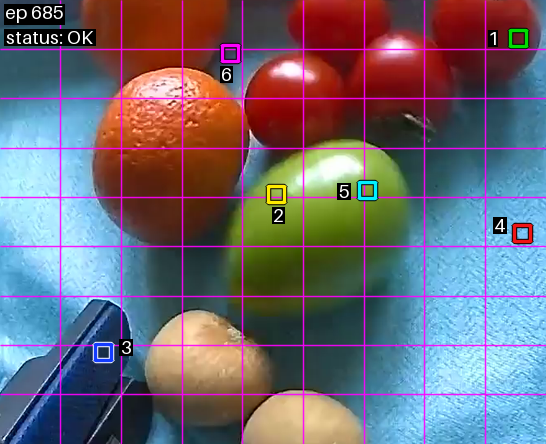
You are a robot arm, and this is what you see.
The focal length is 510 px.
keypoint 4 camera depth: 4.5in
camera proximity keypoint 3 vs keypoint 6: keypoint 3
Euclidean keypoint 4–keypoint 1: 1.9in
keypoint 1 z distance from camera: 4.2in
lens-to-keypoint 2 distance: 4.0in
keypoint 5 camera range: 4.0in
